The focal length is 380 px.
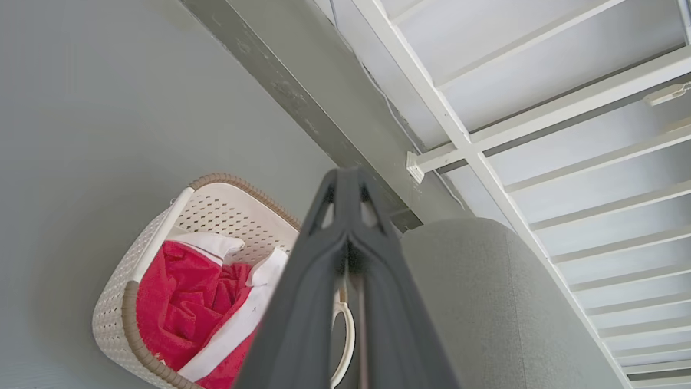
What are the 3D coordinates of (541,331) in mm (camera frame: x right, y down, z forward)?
(296, 206, 597)

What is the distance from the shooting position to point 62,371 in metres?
0.379

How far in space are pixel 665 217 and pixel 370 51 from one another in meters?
0.976

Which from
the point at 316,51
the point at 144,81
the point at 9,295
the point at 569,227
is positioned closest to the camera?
the point at 9,295

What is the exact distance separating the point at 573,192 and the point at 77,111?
48.31 inches

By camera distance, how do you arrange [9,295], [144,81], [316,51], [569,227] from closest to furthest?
[9,295]
[144,81]
[316,51]
[569,227]

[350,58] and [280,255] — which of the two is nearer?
[280,255]

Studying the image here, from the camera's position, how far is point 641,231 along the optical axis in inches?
45.69

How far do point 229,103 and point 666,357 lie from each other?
1.861m

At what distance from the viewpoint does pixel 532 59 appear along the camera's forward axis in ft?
3.337

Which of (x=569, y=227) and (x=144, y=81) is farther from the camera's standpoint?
(x=569, y=227)

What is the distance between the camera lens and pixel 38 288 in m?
0.382

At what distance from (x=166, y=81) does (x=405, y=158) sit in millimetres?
671

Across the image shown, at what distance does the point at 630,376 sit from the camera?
1.607m

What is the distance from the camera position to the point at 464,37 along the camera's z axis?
1005mm

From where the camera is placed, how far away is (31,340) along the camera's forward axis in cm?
36.6

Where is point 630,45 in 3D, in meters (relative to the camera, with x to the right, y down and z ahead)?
(0.735, -0.383, 0.947)

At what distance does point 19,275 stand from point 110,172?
153 millimetres

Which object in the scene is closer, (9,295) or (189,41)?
(9,295)

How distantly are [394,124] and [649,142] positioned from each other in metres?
0.618

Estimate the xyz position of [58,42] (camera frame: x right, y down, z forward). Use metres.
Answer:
(-0.377, -0.199, 0.459)

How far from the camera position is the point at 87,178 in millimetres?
449

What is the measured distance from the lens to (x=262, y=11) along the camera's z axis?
2.375ft
